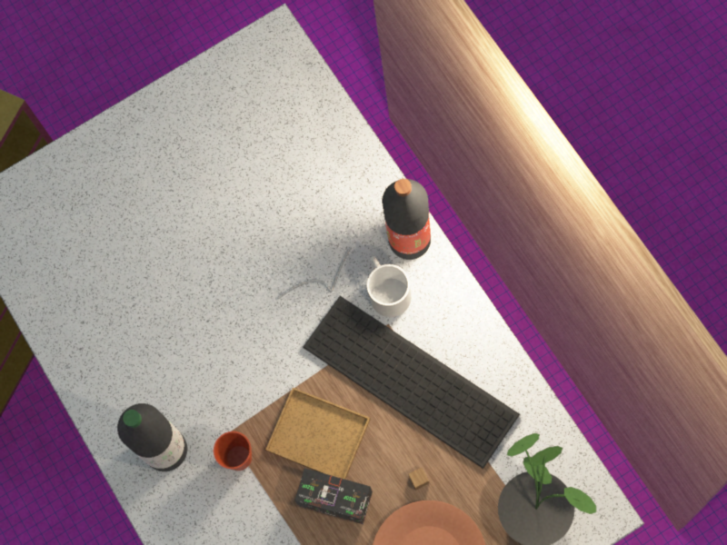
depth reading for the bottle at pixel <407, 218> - 9.3 ft
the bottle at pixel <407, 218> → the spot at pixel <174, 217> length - 1.8 ft
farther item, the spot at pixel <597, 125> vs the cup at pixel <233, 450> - the spot at pixel <597, 125>
